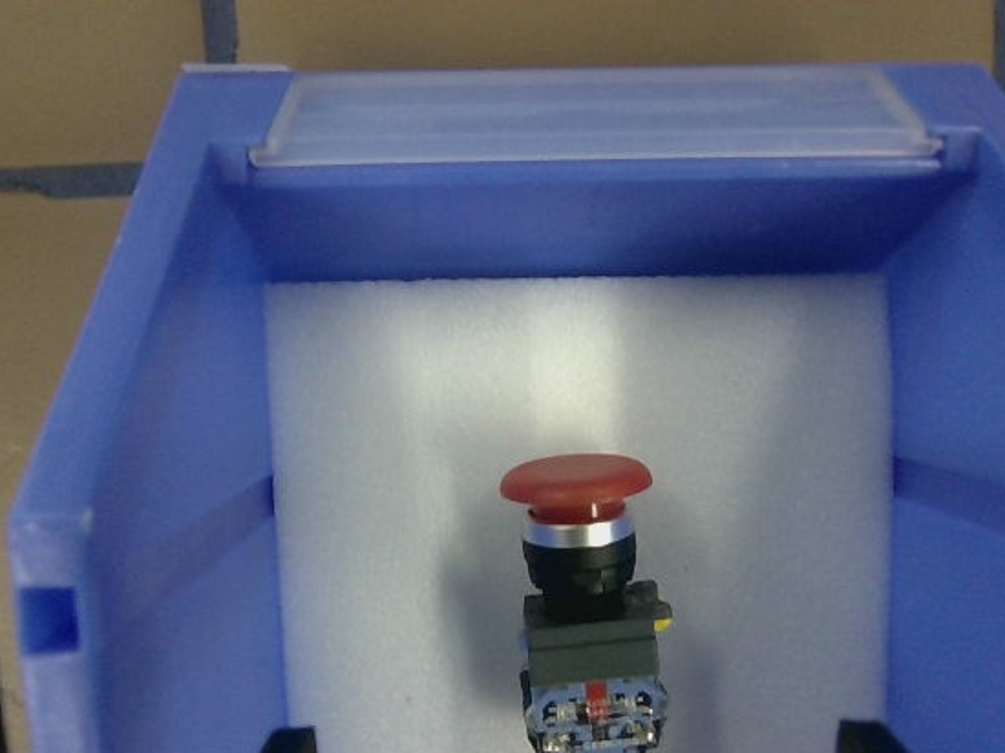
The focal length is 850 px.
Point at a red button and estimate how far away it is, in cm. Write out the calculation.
Location: (569, 488)
Edge pixels: (501, 488), (644, 488)
Apparent size = 644 - 501 = 143 px
Actual size ≈ 3.7 cm
Depth = focal length * actual size / apparent size = 850 * 3.7 / 143 = 22.0 cm
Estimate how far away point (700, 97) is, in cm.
20.7
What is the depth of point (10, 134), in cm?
25.1
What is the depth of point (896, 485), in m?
0.24
